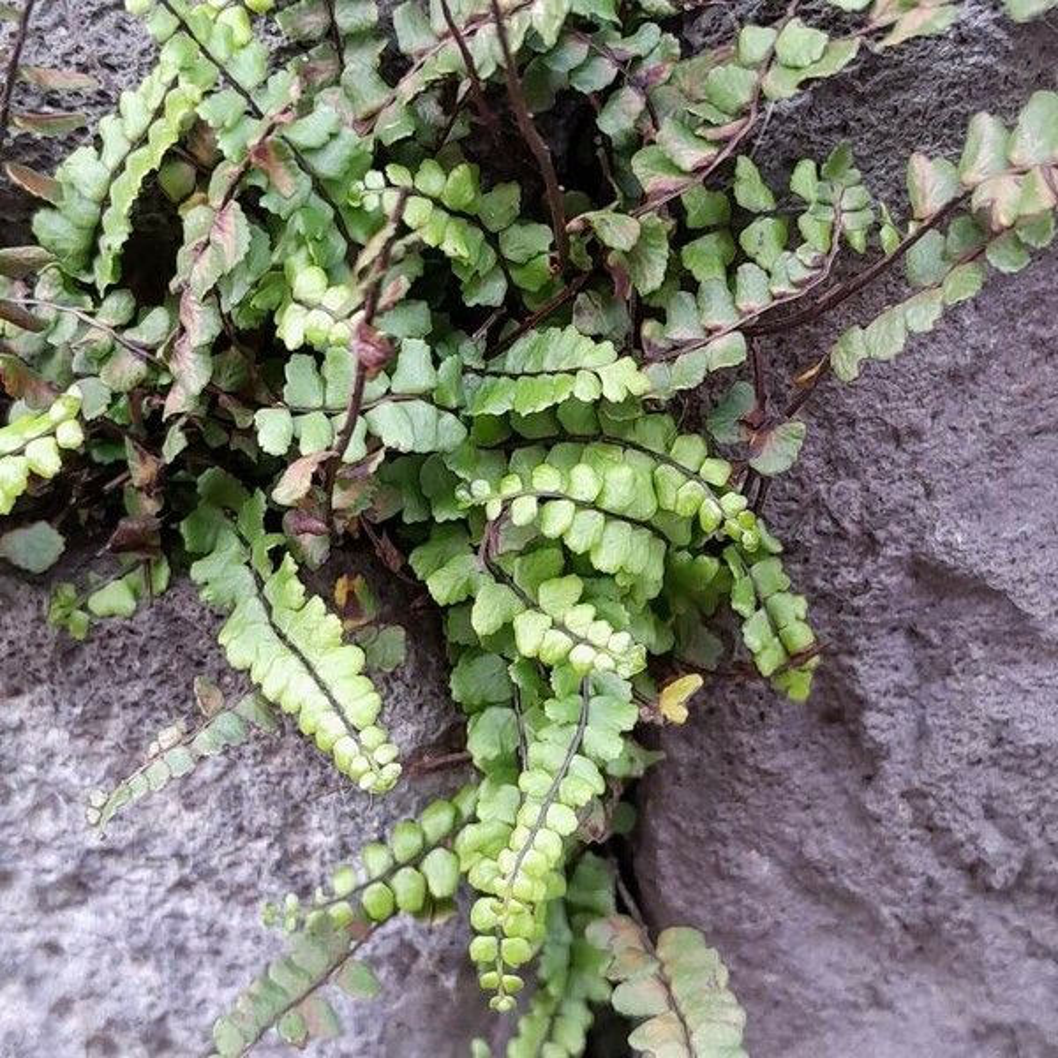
* **the pale green new growth seen at column 182, row 755 distance from viewpoint:** 0.23 m
* **distance camera to the fern seen at column 284, row 632:** 0.23 m
* **depth at the fern stem seen at column 542, row 819:** 0.23 m
